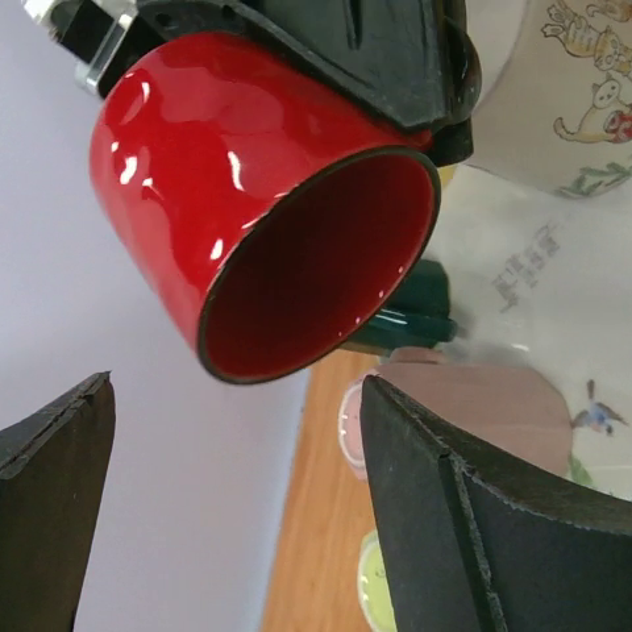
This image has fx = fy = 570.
Relative to the camera, the red mug sits at a depth of 0.135m.
A ruler laid along the red mug would read about 0.110m.
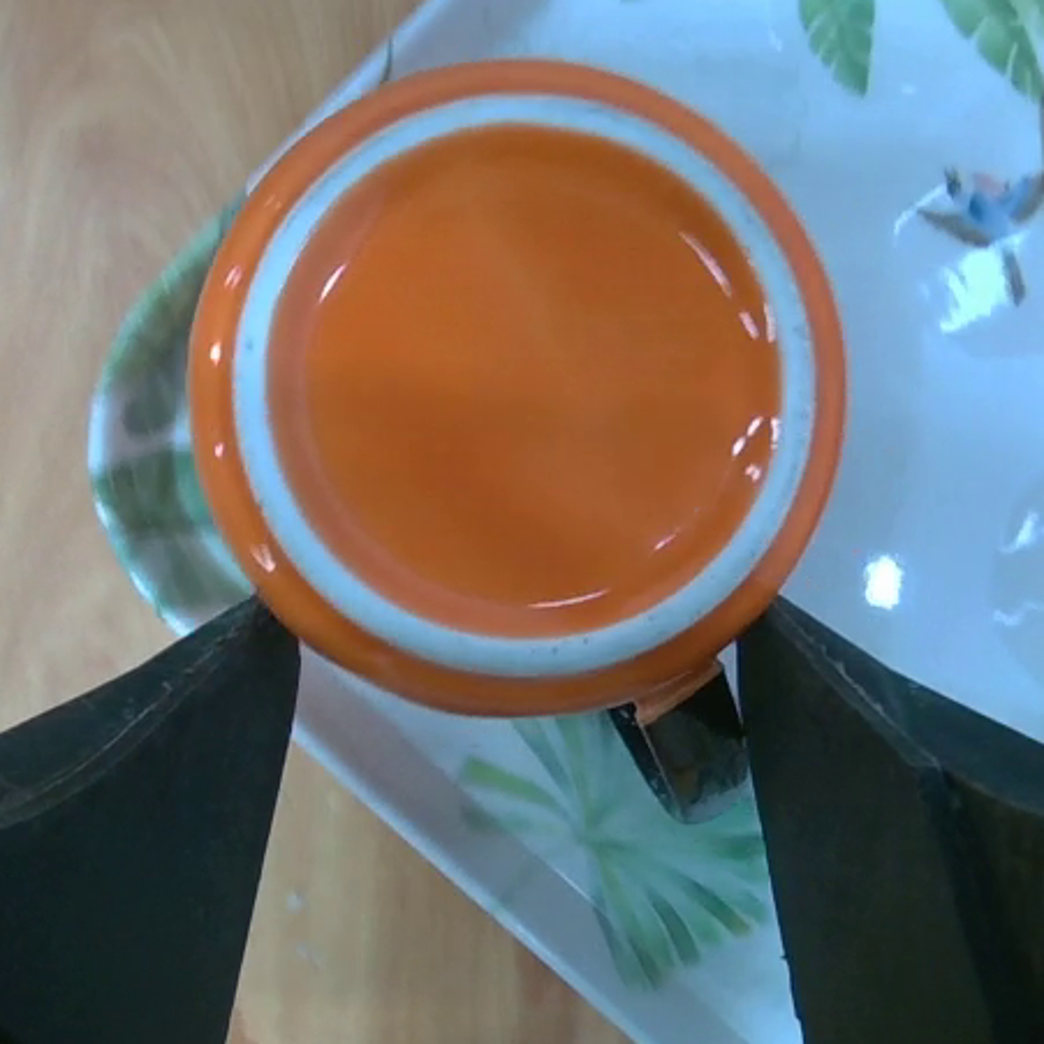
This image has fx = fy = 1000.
Relative to the camera, the orange mug sits at a depth of 0.127m.
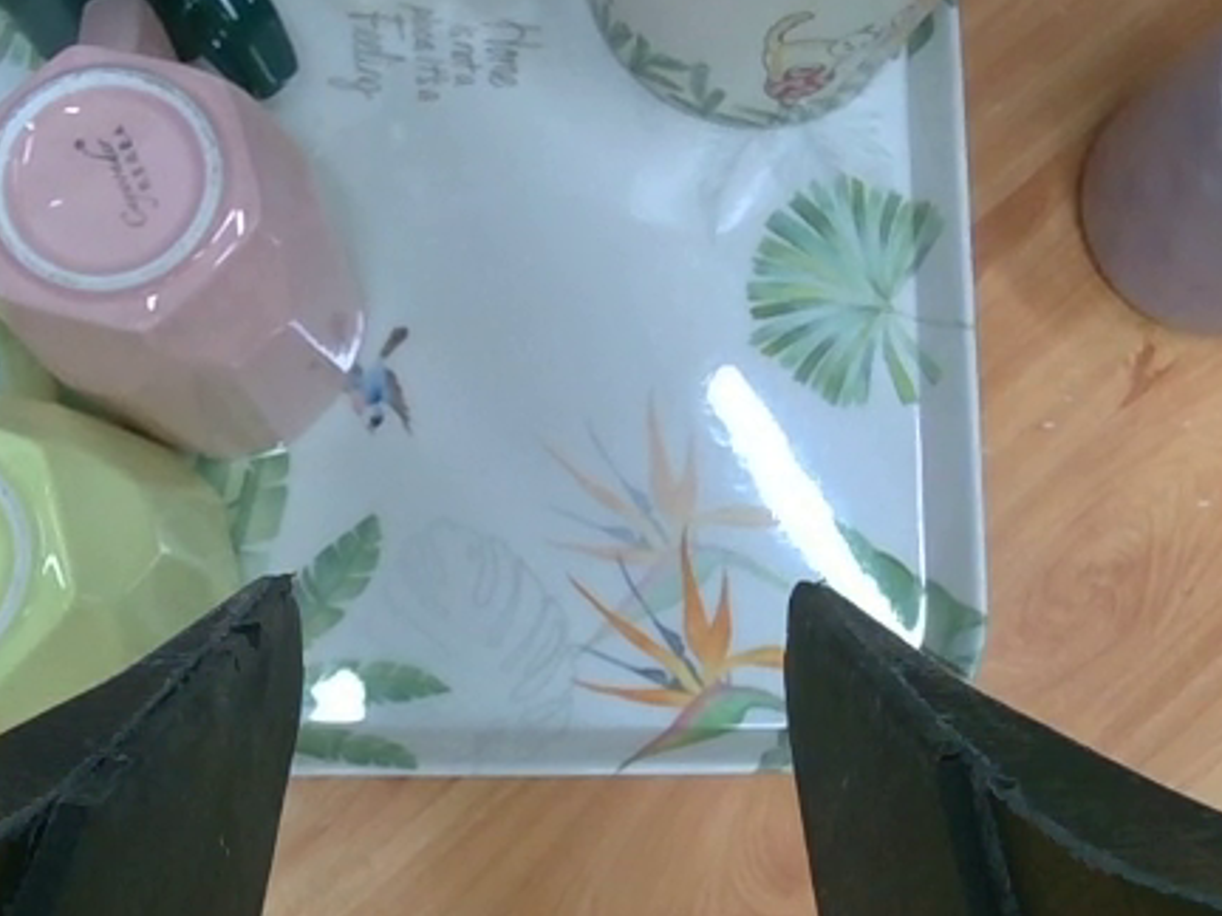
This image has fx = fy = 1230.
Relative to the camera, the yellow-green mug @ 1,552 sits at a depth of 0.236m.
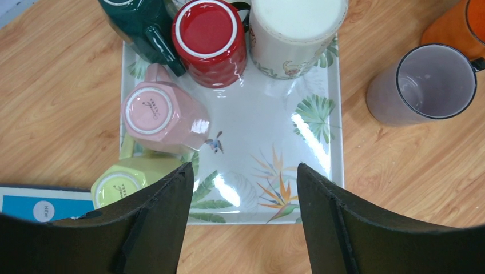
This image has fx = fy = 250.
Relative to the camera, the yellow-green mug @ 136,171 sits at a depth of 0.243m.
